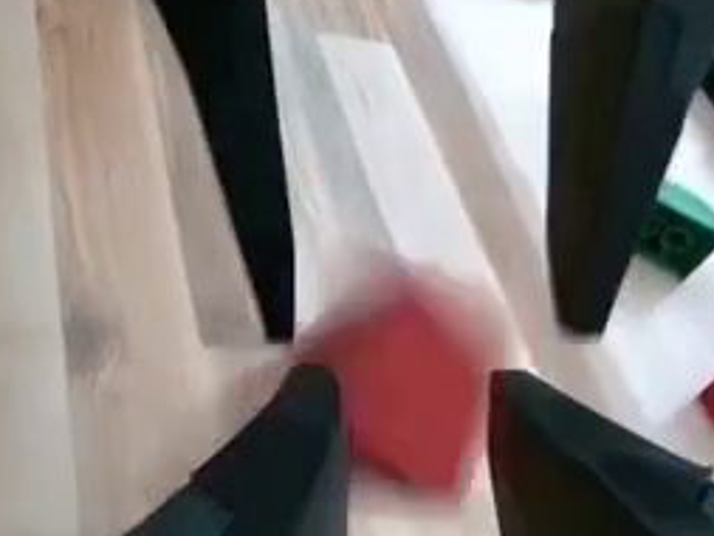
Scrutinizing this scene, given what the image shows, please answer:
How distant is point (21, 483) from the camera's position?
0.805ft

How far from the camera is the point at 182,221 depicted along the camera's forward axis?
330mm

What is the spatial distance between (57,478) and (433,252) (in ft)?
0.59

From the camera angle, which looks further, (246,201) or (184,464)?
(184,464)

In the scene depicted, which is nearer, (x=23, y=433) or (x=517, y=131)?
(x=23, y=433)

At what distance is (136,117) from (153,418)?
0.14 meters

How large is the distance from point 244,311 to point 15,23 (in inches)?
6.19

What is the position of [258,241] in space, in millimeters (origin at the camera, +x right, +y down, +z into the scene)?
(-15, -4, 138)

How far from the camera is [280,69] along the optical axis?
1.362 ft

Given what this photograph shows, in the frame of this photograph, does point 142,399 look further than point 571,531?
Yes

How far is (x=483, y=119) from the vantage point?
0.46 metres

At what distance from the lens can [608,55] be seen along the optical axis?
14.7 cm

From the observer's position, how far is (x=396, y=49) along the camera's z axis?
466 mm

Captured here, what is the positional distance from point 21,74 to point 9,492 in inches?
6.77

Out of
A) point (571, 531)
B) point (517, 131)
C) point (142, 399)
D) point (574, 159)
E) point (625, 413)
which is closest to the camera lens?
point (571, 531)

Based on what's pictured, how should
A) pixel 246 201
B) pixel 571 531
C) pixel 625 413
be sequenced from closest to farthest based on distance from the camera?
pixel 571 531
pixel 246 201
pixel 625 413

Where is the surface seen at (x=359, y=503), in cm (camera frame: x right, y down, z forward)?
(0.1, 7.2, 28.4)

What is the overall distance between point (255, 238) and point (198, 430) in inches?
6.03

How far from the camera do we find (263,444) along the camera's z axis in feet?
0.28

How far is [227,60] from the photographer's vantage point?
0.13m

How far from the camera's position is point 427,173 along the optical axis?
0.41 meters

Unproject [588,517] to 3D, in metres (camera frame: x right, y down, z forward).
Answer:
(0.018, 0.020, 0.074)

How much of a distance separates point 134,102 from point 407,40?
0.17m
